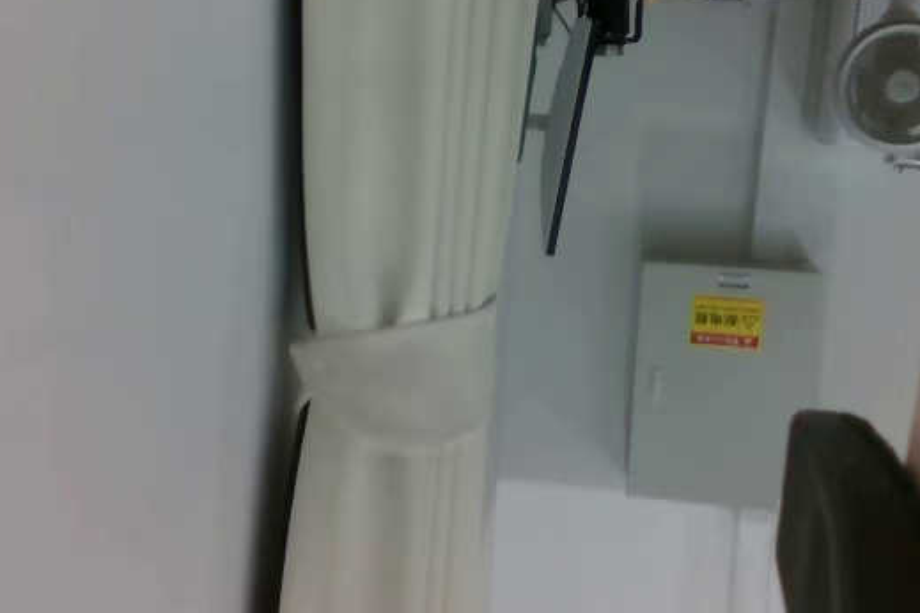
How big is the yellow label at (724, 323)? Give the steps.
True size ≈ 27.5 cm
Endpoints: (692, 321), (763, 326)
Apparent size = √((763 − 692)² + (326 − 321)²) = 71 px
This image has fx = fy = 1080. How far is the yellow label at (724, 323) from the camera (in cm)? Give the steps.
Distance = focal length × true size / apparent size = 1080 × 27.5 / 71 = 418.3 cm
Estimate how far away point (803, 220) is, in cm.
415.9
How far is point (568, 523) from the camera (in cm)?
445.4
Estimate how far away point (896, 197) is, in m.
4.07
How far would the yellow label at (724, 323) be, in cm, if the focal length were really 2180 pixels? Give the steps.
Distance = focal length × true size / apparent size = 2180 × 27.5 / 71 = 844.4 cm
